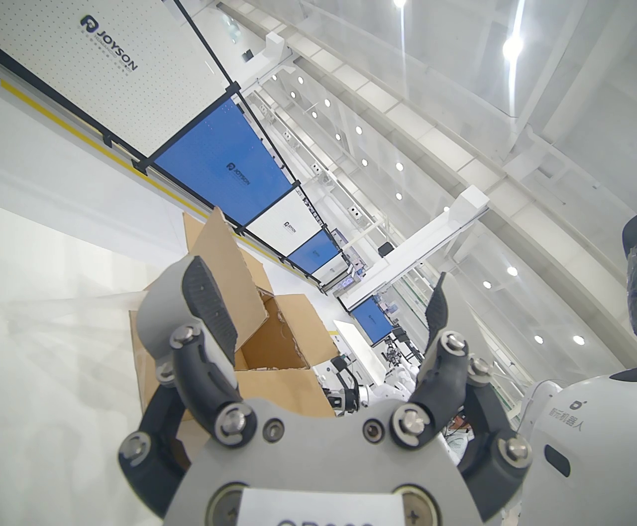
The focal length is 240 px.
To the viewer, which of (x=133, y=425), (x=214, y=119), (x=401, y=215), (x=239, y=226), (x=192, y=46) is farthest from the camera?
(x=401, y=215)

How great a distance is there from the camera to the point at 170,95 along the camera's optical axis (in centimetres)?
185.1

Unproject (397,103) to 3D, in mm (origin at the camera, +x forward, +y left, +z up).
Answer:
(8703, -2738, 5971)

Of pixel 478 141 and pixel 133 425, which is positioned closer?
pixel 133 425

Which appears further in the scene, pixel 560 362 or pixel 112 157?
pixel 560 362

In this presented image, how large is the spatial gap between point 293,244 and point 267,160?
1980 millimetres

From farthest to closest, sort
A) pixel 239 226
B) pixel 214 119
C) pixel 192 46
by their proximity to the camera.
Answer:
pixel 239 226 → pixel 214 119 → pixel 192 46

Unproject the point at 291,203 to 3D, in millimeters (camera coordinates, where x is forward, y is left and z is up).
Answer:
(3678, 501, 925)

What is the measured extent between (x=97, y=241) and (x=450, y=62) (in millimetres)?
9674

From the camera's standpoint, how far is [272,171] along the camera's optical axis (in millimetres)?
3033

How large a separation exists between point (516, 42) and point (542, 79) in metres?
1.123

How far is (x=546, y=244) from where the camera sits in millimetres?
6344

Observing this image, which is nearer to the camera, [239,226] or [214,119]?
[214,119]

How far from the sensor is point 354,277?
8.132 meters

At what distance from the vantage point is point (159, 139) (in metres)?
2.061

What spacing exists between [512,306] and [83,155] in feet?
37.640

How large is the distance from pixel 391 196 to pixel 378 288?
4.182 metres

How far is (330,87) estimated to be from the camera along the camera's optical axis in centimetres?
989.5

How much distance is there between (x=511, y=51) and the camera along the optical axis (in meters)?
5.397

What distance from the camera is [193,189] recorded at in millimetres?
2634

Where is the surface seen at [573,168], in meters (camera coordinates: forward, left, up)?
(5.805, -6.689, 2.536)

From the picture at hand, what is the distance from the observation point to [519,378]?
8.298 m

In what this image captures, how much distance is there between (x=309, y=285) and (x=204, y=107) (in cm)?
436.9
